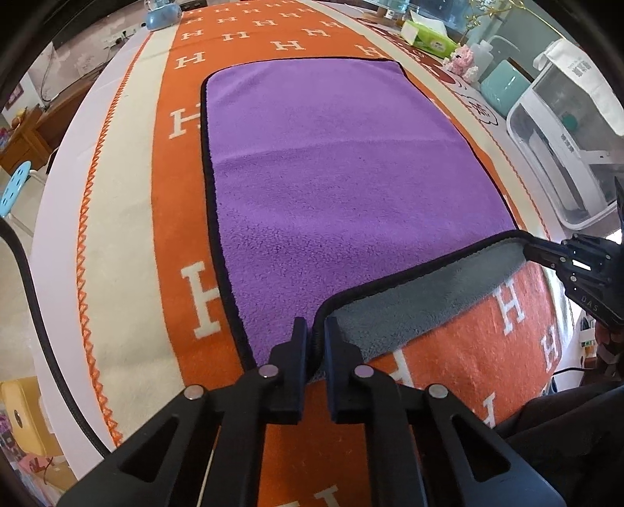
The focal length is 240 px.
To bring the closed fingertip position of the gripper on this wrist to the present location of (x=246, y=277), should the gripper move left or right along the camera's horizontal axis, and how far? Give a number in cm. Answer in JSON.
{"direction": "left", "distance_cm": 3.7}

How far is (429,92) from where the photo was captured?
26.2cm

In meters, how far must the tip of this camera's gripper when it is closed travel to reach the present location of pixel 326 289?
0.03

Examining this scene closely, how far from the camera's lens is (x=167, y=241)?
0.463 ft

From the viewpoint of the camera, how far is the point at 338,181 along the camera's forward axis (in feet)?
0.56

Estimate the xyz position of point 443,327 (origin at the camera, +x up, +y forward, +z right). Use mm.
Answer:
(-45, 151, 96)

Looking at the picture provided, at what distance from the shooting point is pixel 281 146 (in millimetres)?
173

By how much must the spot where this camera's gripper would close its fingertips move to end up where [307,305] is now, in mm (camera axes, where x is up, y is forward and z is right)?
(11, 7, -2)

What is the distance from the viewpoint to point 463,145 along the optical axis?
0.22 m

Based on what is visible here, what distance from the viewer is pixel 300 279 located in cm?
14.2

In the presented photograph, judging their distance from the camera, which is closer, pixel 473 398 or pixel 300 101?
pixel 473 398

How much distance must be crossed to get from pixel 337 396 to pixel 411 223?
140mm

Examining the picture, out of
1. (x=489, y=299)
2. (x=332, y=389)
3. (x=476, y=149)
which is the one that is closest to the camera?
(x=332, y=389)

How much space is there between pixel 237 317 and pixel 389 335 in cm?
9.3

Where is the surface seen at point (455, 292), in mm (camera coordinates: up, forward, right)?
(-21, 154, 108)

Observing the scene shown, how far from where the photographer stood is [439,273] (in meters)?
0.15

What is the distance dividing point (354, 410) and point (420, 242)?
0.13 metres

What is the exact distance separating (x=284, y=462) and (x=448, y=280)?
0.17 metres

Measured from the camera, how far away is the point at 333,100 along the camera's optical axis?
0.20 metres

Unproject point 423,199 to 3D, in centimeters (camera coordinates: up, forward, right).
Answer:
(5.3, 17.8, 9.3)

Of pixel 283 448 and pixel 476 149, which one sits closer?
pixel 283 448

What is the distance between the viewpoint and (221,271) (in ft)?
0.45

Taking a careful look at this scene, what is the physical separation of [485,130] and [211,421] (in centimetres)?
45.5

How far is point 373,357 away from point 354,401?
7.3 cm

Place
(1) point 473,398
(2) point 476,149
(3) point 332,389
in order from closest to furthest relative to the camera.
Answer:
(3) point 332,389, (1) point 473,398, (2) point 476,149

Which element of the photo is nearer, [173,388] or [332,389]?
[332,389]

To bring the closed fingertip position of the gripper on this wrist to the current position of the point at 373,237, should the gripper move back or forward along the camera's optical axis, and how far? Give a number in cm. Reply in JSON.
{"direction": "forward", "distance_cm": 2.8}
